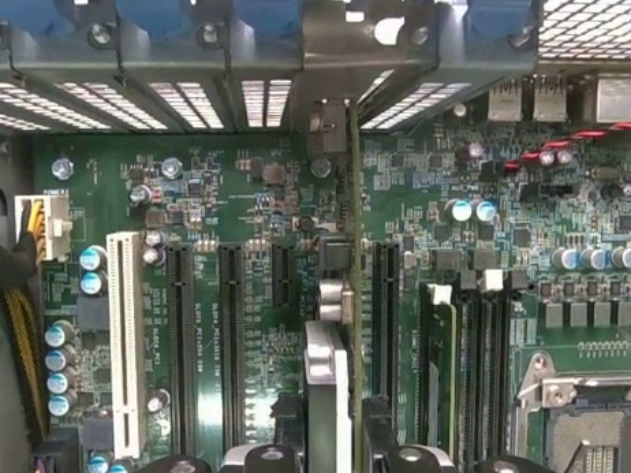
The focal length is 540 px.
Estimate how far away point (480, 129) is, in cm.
21.7
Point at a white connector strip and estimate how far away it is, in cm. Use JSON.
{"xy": [126, 338], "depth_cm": 20.2}
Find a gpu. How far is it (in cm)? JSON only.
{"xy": [328, 413], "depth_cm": 13.6}
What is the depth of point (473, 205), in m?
0.22
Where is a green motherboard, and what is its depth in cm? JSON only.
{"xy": [235, 193], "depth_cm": 21.4}
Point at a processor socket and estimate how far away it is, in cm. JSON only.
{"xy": [603, 425], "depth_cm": 22.9}
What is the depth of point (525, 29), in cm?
10.5
